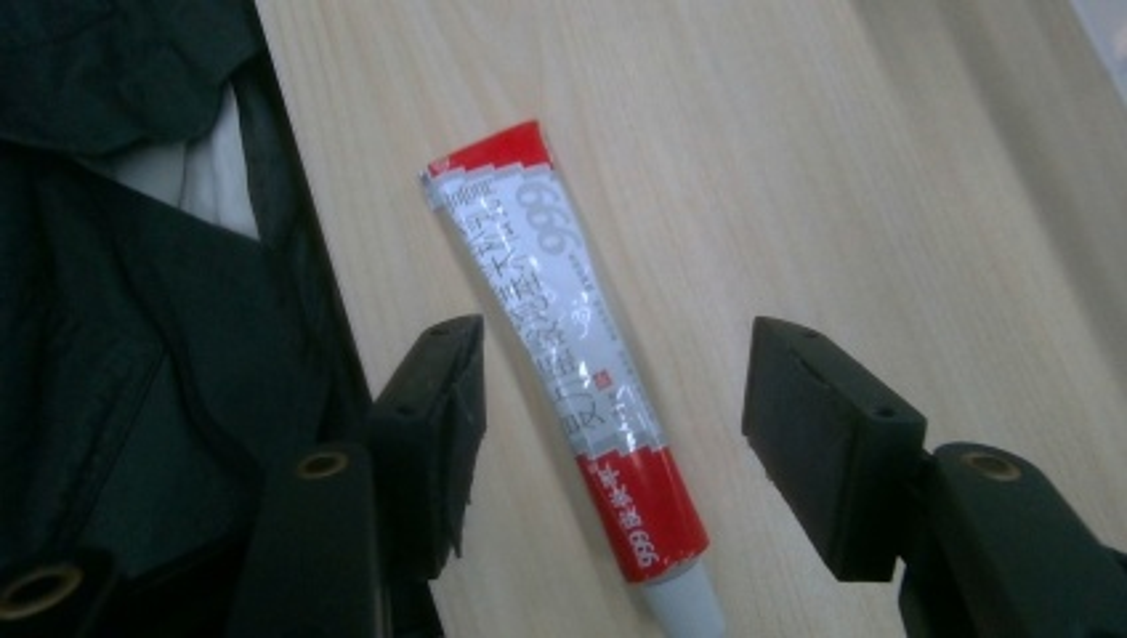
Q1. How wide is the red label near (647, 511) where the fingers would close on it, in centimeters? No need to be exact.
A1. 2 cm.

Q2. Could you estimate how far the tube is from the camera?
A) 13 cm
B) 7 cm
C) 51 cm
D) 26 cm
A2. A

